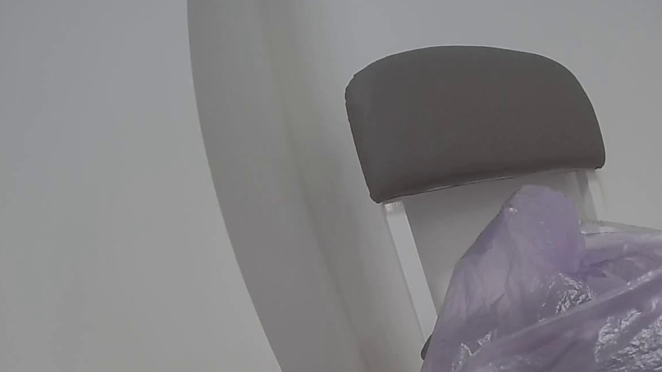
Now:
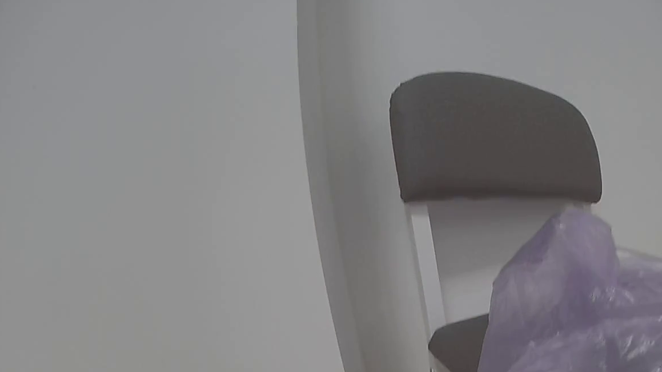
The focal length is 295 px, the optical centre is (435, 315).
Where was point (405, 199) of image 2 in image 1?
[375, 198]
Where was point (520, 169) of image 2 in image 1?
[502, 144]
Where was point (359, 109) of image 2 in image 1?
[323, 110]
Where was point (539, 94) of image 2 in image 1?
[516, 58]
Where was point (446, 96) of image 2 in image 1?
[406, 78]
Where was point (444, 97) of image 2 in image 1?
[403, 80]
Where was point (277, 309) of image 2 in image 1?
[218, 348]
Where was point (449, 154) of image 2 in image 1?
[417, 141]
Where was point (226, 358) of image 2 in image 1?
out of view
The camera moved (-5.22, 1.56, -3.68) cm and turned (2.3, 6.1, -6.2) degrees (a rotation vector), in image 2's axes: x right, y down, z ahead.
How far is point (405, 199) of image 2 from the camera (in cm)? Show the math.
Match in image 1: (375, 198)
Lens distortion: small
Corrected for the turn = (375, 198) rotated by (-2.3, -6.1, 6.2) degrees = (355, 201)
Disparity in x = 355 - 405 = -50 px
Pixels from centre = 355 - 435 = -80 px
Depth = (focal length * move right - pixels from centre * move ahead) / disparity = (295 * (-5.22) - (-80) * (-3.68)) / (-50) = (-1539.9 - 294.4) / (-50) = -1834.3 / (-50) = 36.7 cm
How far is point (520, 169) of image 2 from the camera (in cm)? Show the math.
Match in image 1: (502, 144)
Lens distortion: too large to triangulate
Depth ≈ 39.6 cm
